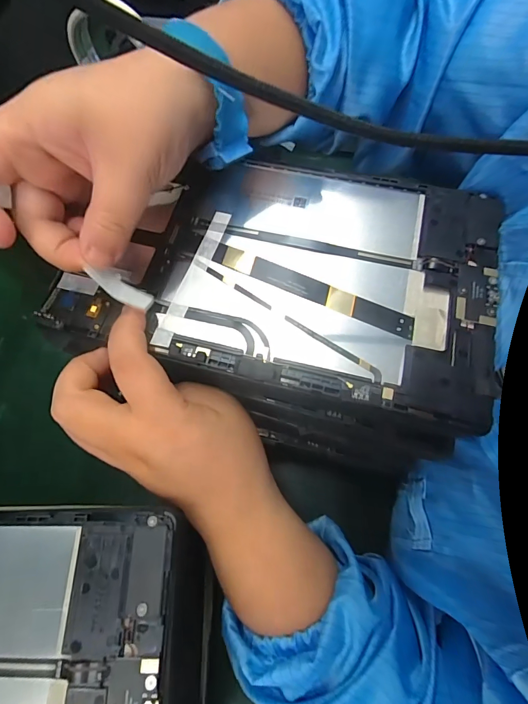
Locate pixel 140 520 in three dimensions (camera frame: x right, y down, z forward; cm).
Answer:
(-5.9, 8.1, 18.4)

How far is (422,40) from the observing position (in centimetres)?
23.6

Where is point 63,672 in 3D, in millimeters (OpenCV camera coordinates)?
(-85, 136, 163)

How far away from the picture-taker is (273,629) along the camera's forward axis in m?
0.20

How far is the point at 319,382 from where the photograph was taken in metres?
0.19

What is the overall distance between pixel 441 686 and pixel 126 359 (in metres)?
0.24

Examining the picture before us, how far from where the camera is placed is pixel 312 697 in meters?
0.19

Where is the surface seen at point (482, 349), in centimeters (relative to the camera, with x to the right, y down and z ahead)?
(11.0, -0.1, 19.3)

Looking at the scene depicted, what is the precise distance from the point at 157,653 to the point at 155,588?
24 millimetres

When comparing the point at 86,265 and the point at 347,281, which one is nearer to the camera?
the point at 86,265

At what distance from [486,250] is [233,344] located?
15.1cm

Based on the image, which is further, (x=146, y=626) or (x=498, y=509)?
(x=498, y=509)

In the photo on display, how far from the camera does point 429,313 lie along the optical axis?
0.20 meters

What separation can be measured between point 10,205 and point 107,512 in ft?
0.50

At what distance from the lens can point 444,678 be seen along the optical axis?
0.675ft

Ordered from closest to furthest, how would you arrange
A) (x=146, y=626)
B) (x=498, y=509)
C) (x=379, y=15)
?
(x=146, y=626), (x=498, y=509), (x=379, y=15)

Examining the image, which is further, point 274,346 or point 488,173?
point 488,173

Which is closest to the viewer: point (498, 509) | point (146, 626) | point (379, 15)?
point (146, 626)

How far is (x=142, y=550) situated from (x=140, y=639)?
0.03 m

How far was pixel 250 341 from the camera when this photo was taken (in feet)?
0.65

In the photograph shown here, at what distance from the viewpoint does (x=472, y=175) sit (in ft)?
0.79

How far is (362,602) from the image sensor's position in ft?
0.65

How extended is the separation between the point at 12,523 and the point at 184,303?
0.448 ft
